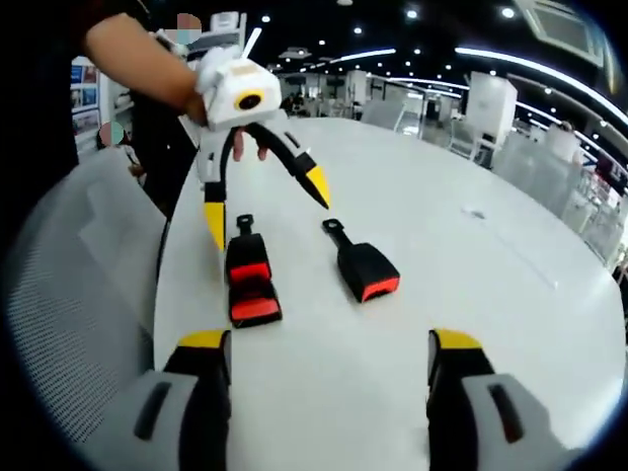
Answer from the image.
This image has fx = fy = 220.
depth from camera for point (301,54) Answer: 442.7 centimeters.
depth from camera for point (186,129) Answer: 85.4 centimeters.
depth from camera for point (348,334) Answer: 19.0 centimeters.
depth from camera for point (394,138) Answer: 101.1 centimeters.
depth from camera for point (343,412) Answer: 12.8 centimeters.
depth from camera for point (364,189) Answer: 44.5 centimeters.
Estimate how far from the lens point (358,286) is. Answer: 21.2 centimeters.
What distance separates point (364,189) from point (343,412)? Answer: 40.7 centimeters.
